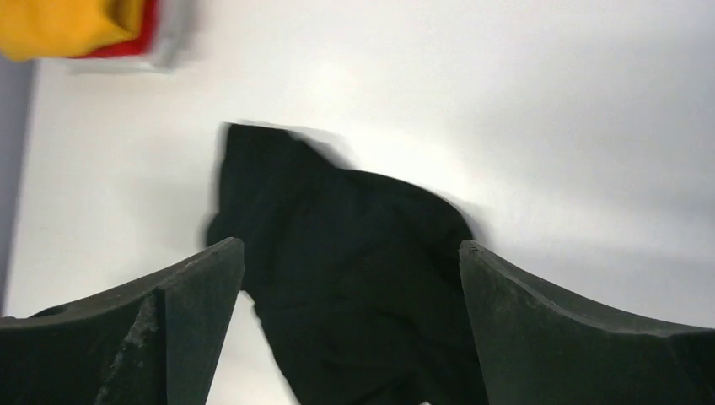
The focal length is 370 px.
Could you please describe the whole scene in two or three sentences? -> A dark piece of fabric lies on a plain white surface, with two black gripper fingers reaching in from the bottom corners. At the top left there is a small stack of yellow, red and whitish cloth, partly out of view.
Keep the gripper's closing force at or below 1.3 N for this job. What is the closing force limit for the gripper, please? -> 1.3 N
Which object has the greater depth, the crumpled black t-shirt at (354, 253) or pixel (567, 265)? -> the crumpled black t-shirt at (354, 253)
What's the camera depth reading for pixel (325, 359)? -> 35.5 cm
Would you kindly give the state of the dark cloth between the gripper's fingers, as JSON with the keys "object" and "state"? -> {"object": "dark cloth", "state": "crumpled"}
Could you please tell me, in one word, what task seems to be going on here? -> Folding
